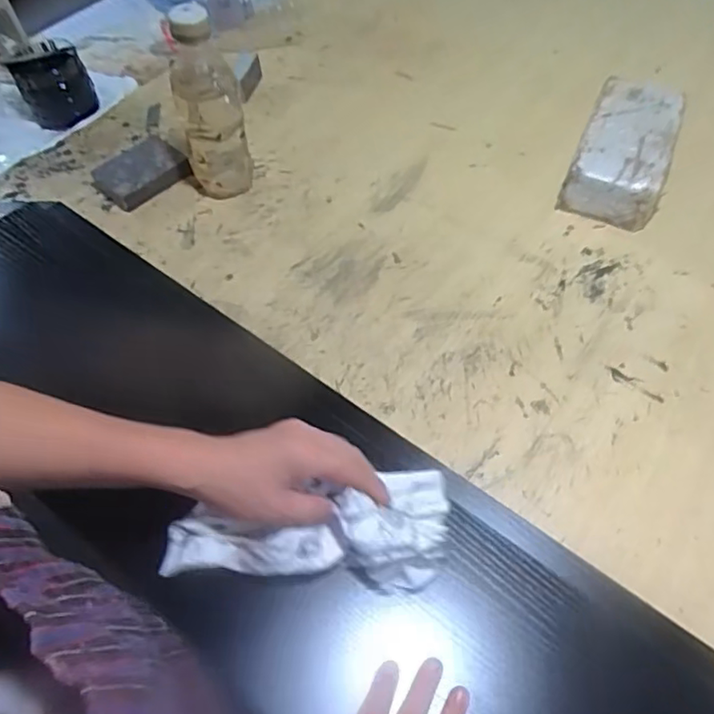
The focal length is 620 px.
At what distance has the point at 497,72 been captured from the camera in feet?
2.961

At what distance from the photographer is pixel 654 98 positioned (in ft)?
2.529

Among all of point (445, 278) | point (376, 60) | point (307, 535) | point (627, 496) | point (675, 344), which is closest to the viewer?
point (307, 535)

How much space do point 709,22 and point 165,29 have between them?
876 millimetres

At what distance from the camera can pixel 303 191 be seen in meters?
0.824

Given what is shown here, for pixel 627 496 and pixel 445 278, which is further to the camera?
pixel 445 278

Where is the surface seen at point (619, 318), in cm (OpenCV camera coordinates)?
(29.3, -4.3, 67.2)

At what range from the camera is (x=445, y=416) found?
614 millimetres

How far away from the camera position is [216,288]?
2.412 ft

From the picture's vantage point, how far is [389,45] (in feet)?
3.419

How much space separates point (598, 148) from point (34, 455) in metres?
0.671

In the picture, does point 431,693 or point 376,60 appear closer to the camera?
point 431,693

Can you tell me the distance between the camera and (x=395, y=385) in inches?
25.07

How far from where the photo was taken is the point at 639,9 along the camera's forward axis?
982 mm

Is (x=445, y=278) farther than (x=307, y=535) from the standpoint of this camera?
Yes

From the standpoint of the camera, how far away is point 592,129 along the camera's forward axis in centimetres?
76.3

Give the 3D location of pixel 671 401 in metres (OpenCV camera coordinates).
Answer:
(0.320, 0.045, 0.606)

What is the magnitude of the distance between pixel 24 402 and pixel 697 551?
0.553 m

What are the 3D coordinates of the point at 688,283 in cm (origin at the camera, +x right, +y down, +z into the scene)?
(38.6, -8.6, 69.4)

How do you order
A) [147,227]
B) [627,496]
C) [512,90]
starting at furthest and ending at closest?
[512,90] > [147,227] > [627,496]

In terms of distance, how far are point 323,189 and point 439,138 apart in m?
0.186

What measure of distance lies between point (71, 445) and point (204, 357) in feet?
0.799

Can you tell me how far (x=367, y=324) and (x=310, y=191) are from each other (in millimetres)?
238
